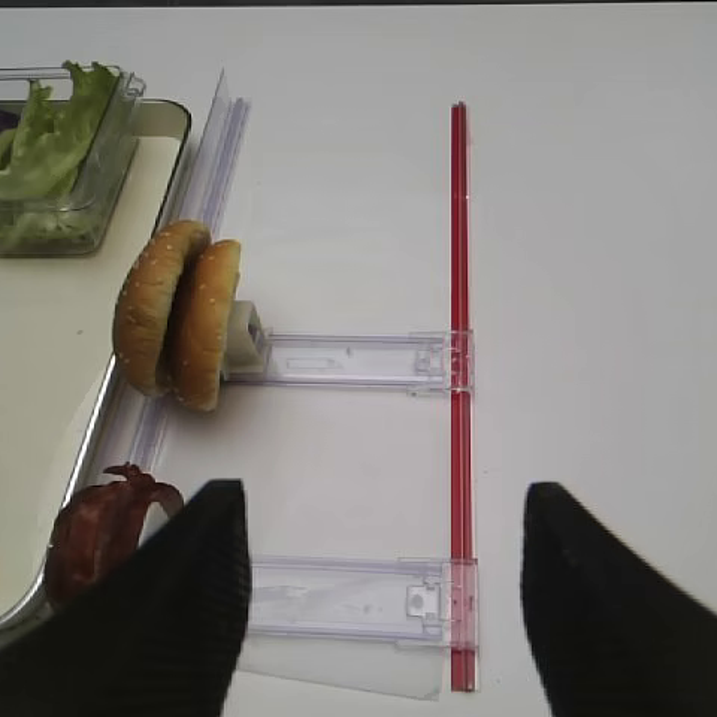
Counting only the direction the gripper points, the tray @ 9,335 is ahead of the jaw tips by 300 mm.
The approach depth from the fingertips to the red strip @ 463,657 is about 143 mm.
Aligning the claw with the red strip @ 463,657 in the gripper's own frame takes 34 mm to the right and 170 mm down.
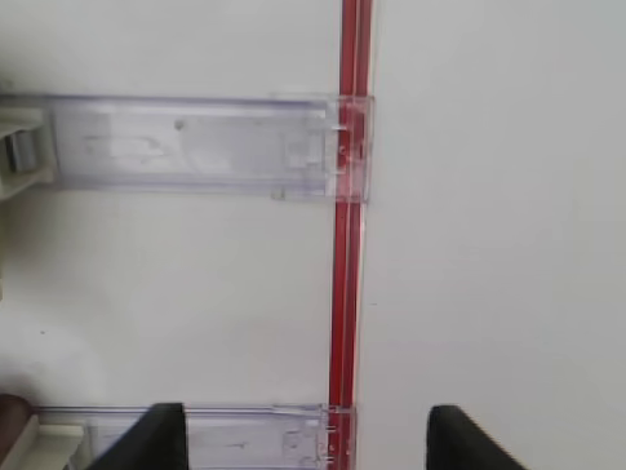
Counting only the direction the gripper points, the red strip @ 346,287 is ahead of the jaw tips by 138 mm.
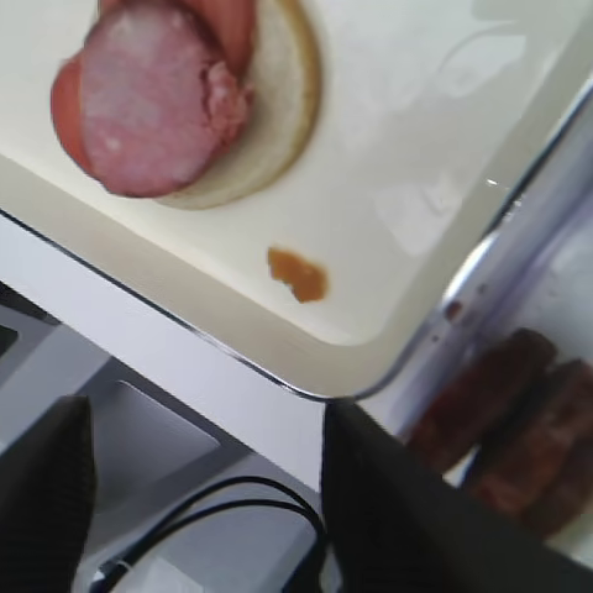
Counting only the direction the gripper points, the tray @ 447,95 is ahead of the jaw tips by 87 mm.
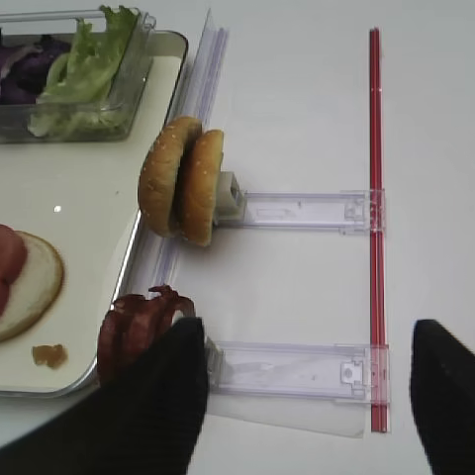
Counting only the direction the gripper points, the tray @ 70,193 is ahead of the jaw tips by 302 mm.
